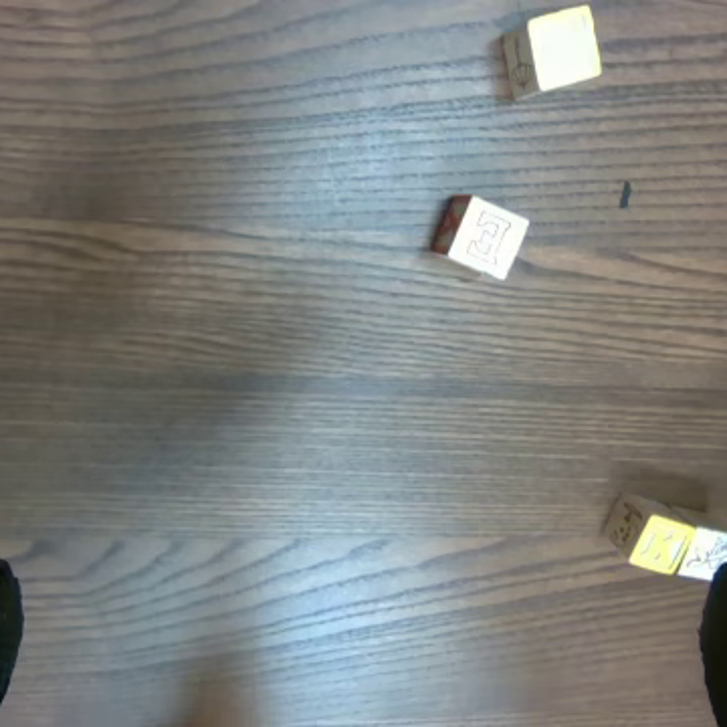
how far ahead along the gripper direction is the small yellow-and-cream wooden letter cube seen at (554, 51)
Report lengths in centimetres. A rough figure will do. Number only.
25
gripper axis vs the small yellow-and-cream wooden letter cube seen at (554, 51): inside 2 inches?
No.
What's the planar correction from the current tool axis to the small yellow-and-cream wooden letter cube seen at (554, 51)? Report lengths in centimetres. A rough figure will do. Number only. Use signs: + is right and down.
[9, -7]
